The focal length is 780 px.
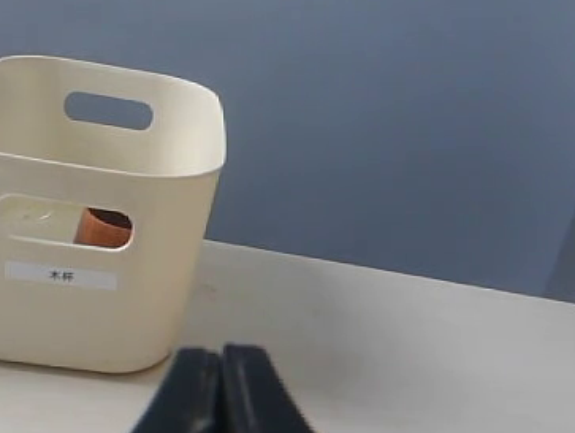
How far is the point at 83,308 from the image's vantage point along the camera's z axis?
460 mm

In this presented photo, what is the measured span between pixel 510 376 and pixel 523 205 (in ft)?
1.51

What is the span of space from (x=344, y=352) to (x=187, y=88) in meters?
0.25

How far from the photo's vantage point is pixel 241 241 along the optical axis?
1033 millimetres

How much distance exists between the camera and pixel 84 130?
2.113 ft

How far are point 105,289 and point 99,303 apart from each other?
0.01 meters

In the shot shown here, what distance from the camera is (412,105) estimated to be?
0.96 metres

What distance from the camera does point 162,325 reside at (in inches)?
19.08

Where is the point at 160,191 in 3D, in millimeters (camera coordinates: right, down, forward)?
(-71, -14, 432)

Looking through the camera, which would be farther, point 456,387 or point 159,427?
point 456,387

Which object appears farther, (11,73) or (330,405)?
(11,73)

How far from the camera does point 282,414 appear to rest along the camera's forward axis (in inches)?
3.74

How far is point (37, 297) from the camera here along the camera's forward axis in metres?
0.45

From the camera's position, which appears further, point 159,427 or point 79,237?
point 79,237

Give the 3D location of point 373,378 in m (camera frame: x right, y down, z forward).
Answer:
(0.058, 0.111, 0.550)

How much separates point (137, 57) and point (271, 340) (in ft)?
1.63

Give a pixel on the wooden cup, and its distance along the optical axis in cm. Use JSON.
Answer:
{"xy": [103, 229], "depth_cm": 50.0}

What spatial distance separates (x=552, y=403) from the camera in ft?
1.87
